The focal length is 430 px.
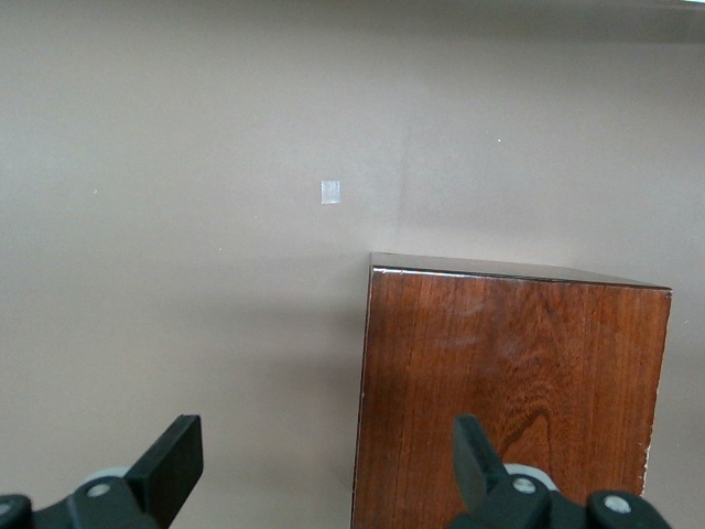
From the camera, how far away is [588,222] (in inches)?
22.20

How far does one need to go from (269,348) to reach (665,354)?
0.543 metres

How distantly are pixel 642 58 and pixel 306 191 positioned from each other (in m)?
0.464

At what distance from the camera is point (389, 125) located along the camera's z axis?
555mm

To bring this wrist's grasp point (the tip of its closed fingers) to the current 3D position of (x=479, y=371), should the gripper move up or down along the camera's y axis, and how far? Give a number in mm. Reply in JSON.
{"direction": "down", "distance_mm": 27}

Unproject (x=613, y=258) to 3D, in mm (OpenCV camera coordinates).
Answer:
(344, -15, 568)

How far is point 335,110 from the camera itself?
554 mm

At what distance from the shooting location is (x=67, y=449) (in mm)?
601

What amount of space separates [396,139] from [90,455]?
2.010ft

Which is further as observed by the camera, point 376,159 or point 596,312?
point 376,159

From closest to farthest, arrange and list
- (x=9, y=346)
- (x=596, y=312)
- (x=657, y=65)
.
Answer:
1. (x=596, y=312)
2. (x=657, y=65)
3. (x=9, y=346)

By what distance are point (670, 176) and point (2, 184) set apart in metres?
0.888

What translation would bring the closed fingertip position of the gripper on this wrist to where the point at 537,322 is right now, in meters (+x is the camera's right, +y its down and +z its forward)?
(0.166, -0.017, 0.201)

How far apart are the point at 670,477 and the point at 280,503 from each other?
0.550 metres

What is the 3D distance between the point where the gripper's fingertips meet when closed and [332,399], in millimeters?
441

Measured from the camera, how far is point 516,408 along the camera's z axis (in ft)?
1.221

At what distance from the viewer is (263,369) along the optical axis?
0.587 m

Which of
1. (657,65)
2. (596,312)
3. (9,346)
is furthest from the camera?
(9,346)

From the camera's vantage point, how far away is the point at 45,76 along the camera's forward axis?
0.554 meters

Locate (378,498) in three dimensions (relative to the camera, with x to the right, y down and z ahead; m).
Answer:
(0.020, 0.206, 0.381)

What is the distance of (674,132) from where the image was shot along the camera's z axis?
0.552 m

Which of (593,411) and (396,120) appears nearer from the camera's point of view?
(593,411)

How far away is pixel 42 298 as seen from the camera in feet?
1.909

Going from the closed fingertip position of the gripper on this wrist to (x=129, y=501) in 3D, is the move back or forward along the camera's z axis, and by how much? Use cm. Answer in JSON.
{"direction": "back", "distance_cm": 5.6}

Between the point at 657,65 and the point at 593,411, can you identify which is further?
the point at 657,65

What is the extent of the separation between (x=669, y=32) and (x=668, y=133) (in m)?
0.125

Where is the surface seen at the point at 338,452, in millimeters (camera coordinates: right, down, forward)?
(-24, 256, 596)
